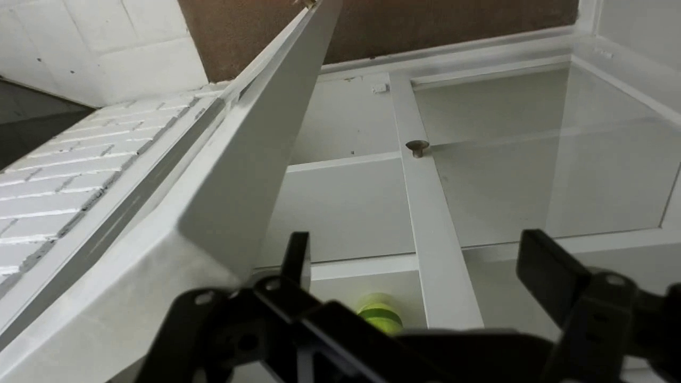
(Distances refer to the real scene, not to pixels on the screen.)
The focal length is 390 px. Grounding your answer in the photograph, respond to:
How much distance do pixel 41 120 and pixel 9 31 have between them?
29.5 cm

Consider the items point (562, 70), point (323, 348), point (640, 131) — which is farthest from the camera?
point (562, 70)

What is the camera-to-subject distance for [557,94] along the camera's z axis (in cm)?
108.1

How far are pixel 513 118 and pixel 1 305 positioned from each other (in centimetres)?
118.2

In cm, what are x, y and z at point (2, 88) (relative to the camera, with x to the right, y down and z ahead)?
(-113.9, -35.5, 130.6)

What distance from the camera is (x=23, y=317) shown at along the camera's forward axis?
490mm

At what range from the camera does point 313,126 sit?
124.1 cm

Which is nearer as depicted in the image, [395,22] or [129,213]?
[129,213]

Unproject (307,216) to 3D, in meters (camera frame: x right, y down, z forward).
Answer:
(-0.079, 0.049, 0.859)

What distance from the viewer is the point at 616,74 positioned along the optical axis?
775 millimetres

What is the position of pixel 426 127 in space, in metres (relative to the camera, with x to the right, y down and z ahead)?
(0.246, -0.195, 1.150)

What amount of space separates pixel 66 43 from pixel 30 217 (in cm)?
78.8

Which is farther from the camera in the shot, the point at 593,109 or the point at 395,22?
the point at 395,22

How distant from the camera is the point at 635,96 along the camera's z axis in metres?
0.700

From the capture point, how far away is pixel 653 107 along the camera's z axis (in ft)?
2.135

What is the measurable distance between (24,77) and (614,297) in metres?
1.680

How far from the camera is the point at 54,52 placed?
48.46 inches

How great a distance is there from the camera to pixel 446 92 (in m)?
1.091

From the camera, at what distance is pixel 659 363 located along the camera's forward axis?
113 millimetres

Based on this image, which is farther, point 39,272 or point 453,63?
point 453,63

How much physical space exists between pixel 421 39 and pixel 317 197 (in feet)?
2.077

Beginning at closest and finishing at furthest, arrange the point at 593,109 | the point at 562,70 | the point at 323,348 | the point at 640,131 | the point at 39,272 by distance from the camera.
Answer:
the point at 323,348 → the point at 39,272 → the point at 640,131 → the point at 593,109 → the point at 562,70

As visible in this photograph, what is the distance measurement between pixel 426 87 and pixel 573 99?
38.5 centimetres
